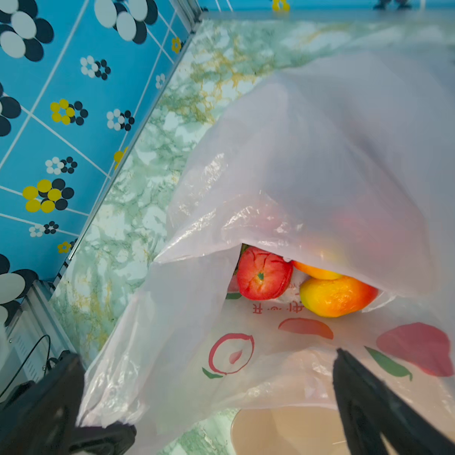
Lining my fingers up with the red fruit at pixel (263, 270) takes a sideways move of 7.0 centimetres to the right.
Only counting the approach direction, the red fruit at pixel (263, 270) is forward of the fingertip plane by 17.8 centimetres.
